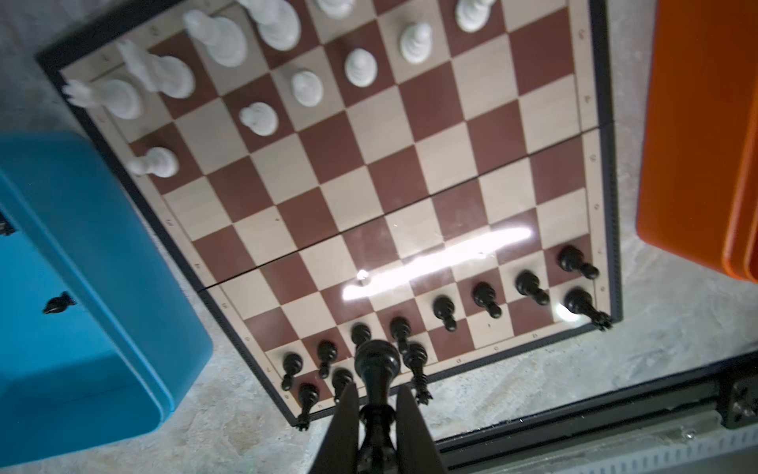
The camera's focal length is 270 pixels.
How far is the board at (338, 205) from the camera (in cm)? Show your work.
Physical size ≈ 29.9 cm
Opposite edges: (144, 215), (614, 192)
Size in pixels = √((614 − 144)² + (215 − 192)²) = 471 px
Depth = focal length × physical size / size in pixels = 270 × 29.9 / 471 = 17.1 cm
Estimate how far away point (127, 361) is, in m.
0.156
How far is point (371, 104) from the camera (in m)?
0.150
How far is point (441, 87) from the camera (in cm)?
14.8
